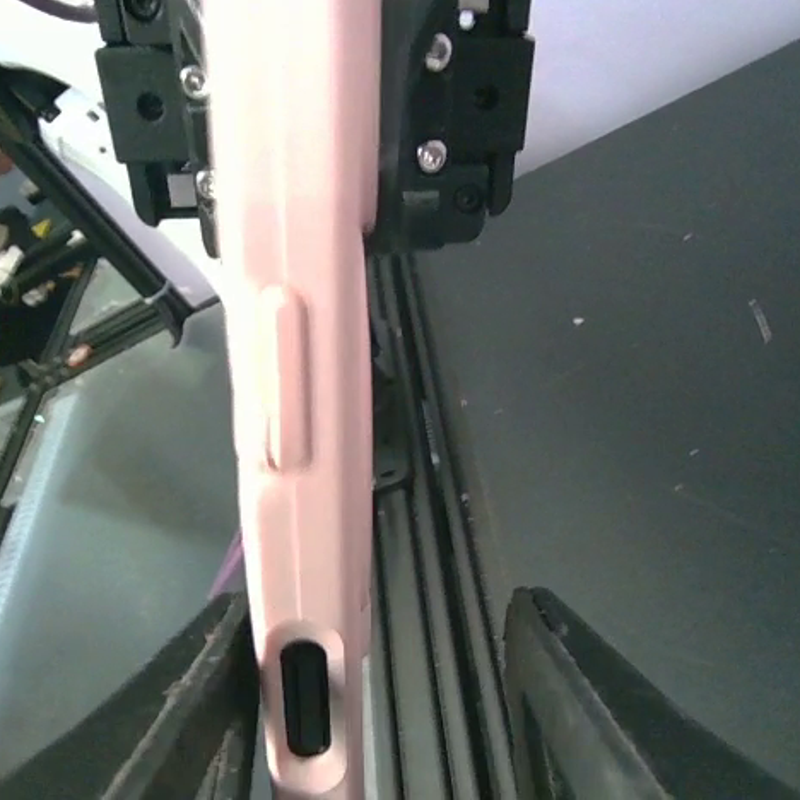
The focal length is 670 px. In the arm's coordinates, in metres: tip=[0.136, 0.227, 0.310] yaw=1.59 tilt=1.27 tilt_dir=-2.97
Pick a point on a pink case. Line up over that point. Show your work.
Pink case: pixel (289, 47)
Going straight down, the gripper lands: below the image
Gap right in the image ≈ 0.024 m
Gap up in the image ≈ 0.016 m
Image right, in the arm's axes = (cos(yaw), sin(yaw)) = (cos(1.59), sin(1.59)) = (-0.019, 1.000)
Image up, in the arm's axes = (-sin(yaw), cos(yaw)) = (-1.000, -0.019)
Move = gap right * image right + gap up * image up = 0.024 * (-0.019, 1.000) + 0.016 * (-1.000, -0.019) = (-0.016, 0.024) m
Goal = tip + move = (0.136, 0.227) + (-0.016, 0.024) = (0.120, 0.251) m
Distance to move = sqrt((-0.016)^2 + 0.024^2) = 0.029 m
Lined up before the move (within 0.02 m)? 0.029 >= 0.02, so no
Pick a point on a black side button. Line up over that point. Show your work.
Black side button: pixel (305, 670)
Going straight down, the gripper lands: below the image
Gap right in the image ≈ -0.001 m
Gap up in the image ≈ -0.014 m (measured parallel to the ground, though from here the point appears above the landing spot)
Image right, in the arm's axes = (cos(yaw), sin(yaw)) = (cos(1.59), sin(1.59)) = (-0.019, 1.000)
Image up, in the arm's axes = (-sin(yaw), cos(yaw)) = (-1.000, -0.019)
Move = gap right * image right + gap up * image up = -0.001 * (-0.019, 1.000) + (-0.014) * (-1.000, -0.019) = (0.014, -0.001) m
Goal = tip + move = (0.136, 0.227) + (0.014, -0.001) = (0.150, 0.226) m
Distance to move = sqrt(0.014^2 + (-0.001)^2) = 0.014 m
Lined up before the move (within 0.02 m)? 0.014 < 0.02, so yes
